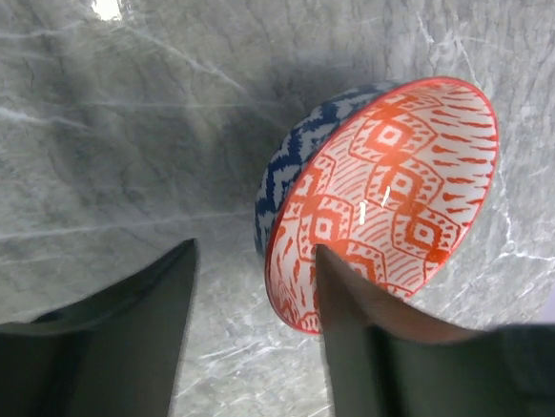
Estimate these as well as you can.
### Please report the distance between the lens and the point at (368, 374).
0.061 meters

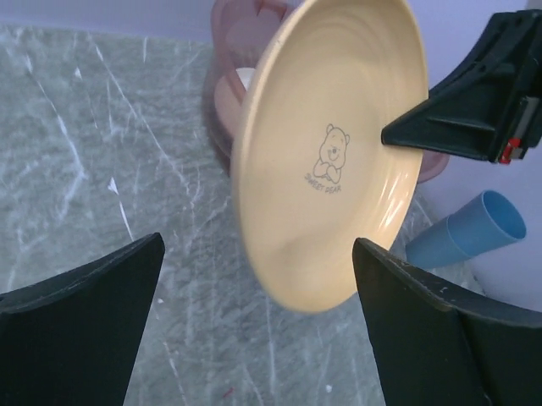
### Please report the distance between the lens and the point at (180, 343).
0.378 meters

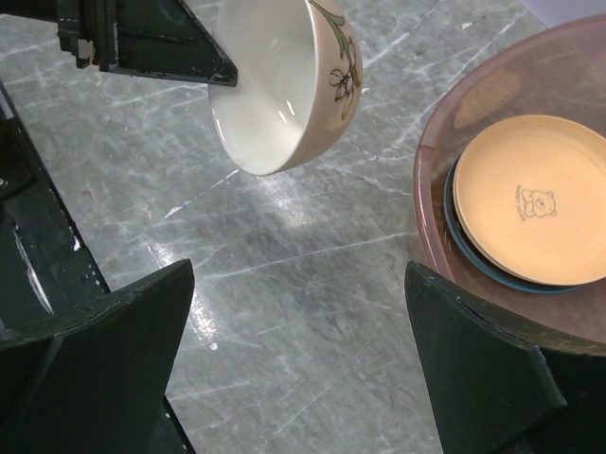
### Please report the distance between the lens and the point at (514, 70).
0.357 meters

